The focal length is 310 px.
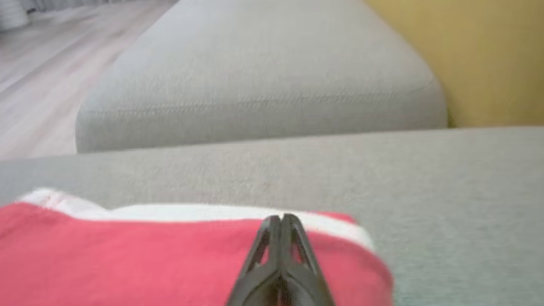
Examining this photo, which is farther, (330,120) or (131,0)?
(131,0)

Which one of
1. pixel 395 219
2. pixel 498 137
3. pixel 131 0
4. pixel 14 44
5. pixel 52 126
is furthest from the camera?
pixel 131 0

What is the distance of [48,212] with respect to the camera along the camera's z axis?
12.0cm

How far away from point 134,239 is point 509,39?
0.470 m

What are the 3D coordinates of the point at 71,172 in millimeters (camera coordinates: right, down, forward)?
(-159, 15, 245)

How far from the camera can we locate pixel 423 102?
43.8 centimetres

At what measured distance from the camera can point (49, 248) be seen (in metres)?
0.104

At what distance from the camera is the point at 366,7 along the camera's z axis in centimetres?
75.5

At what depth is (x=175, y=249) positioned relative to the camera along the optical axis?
0.103 metres

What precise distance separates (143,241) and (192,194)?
9.6 centimetres

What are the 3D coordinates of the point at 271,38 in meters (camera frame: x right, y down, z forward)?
(0.000, -0.183, 0.533)

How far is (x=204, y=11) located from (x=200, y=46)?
0.846 ft

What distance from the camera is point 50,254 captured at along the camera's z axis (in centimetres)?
10.2

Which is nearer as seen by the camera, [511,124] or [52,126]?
[511,124]

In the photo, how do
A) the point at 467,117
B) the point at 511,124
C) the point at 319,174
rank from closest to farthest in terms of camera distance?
the point at 319,174 < the point at 511,124 < the point at 467,117

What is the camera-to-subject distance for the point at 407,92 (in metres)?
0.433

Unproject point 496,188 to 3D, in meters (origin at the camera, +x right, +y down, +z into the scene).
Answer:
(0.144, 0.022, 0.192)

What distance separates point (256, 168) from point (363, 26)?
47.5 cm

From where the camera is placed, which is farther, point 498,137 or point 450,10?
point 450,10

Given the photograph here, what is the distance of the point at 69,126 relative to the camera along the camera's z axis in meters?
1.137

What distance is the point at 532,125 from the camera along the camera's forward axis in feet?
1.254

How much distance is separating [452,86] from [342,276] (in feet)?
1.616

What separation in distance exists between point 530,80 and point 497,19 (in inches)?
3.56
